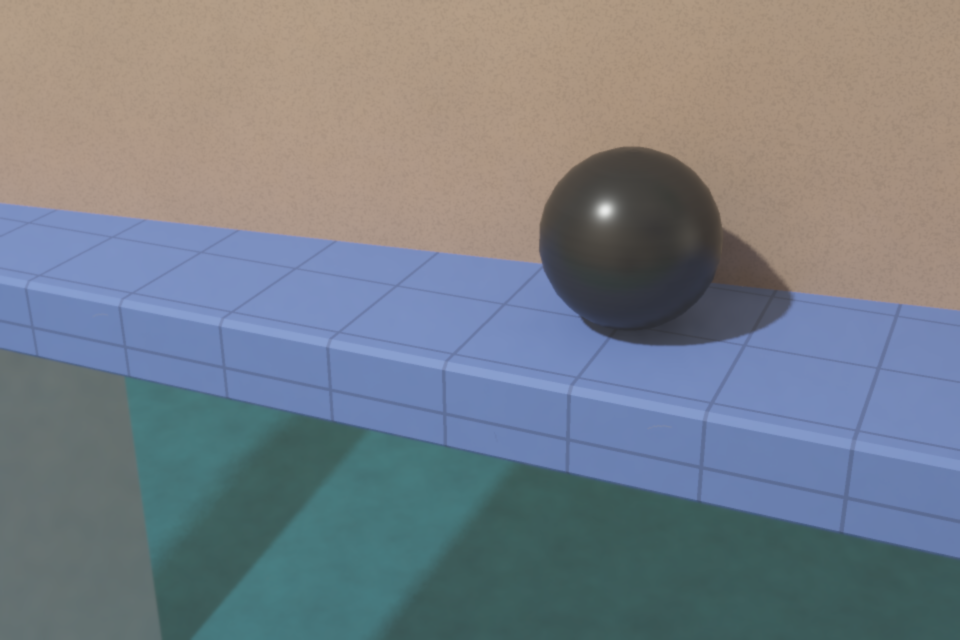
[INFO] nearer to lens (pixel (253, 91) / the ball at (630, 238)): the ball at (630, 238)
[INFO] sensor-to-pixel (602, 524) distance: 1595 mm
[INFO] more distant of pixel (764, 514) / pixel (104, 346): pixel (104, 346)
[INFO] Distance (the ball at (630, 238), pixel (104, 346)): 189 mm
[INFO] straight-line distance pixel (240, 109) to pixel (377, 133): 54 mm
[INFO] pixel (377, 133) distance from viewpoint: 452 mm
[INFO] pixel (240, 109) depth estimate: 465 mm
